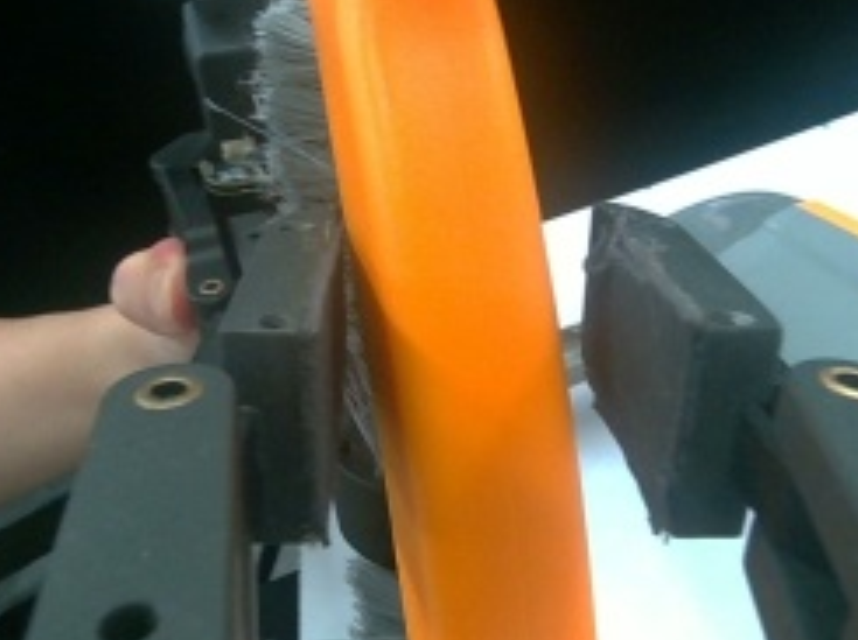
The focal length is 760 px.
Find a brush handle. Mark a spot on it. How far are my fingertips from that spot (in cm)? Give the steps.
Where the fingertips would meet: pixel (471, 334), depth ~ 11.2 cm
Brush handle: pixel (414, 68), depth ~ 8.8 cm
Forward = object depth - fingertip depth = 8.8 - 11.2 = -2.4 cm
Right of the fingertips ~ -0.8 cm
Down from the fingertips ~ -3.3 cm
Total distance = sqrt(forward**2 + right**2 + down**2) = sqrt((-2.4)**2 + (-0.8)**2 + (-3.3)**2) = 4.2 cm
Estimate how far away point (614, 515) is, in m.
0.285
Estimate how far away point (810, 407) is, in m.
0.068
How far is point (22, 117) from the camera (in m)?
0.953
